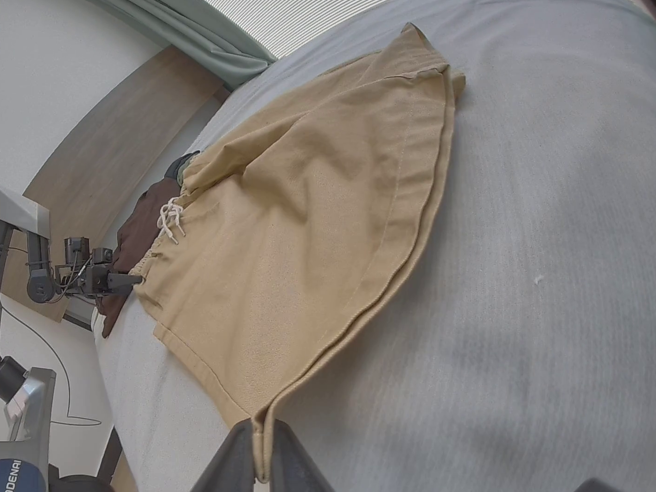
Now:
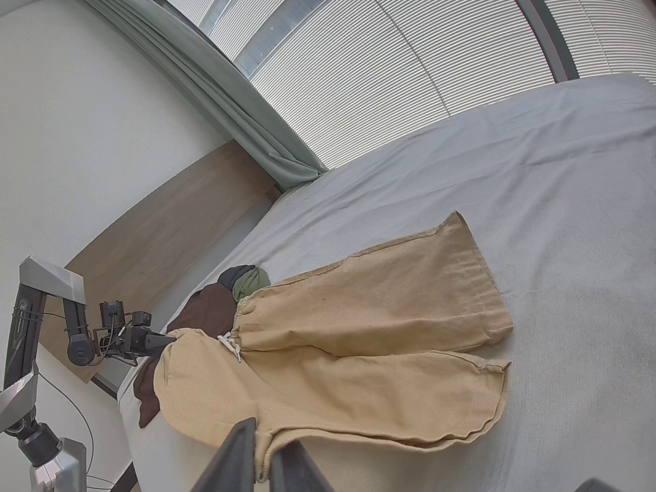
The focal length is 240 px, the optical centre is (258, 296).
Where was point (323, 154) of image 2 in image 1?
[273, 46]
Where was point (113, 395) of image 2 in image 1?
[87, 327]
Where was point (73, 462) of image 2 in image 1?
[39, 385]
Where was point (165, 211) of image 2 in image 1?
[106, 129]
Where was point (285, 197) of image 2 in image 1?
[234, 93]
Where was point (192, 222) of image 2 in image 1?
[137, 135]
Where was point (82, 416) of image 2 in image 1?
[64, 359]
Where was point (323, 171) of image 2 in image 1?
[273, 61]
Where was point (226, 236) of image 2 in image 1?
[175, 143]
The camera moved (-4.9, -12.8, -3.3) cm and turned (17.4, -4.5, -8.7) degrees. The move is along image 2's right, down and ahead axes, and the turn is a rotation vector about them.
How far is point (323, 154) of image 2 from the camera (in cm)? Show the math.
In image 1: (273, 46)
Lens distortion: too large to triangulate
Depth by eye: about 121.0 cm
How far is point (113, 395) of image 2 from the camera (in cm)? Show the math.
In image 1: (87, 327)
Lens distortion: too large to triangulate
Depth by eye: about 88.4 cm
